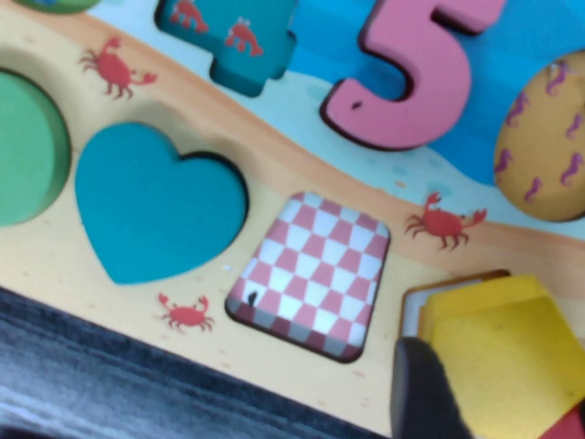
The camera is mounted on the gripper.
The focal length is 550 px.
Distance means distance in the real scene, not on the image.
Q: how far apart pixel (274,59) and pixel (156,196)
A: 32 millimeters
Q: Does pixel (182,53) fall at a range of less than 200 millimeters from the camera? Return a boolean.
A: true
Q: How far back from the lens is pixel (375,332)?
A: 103 millimeters
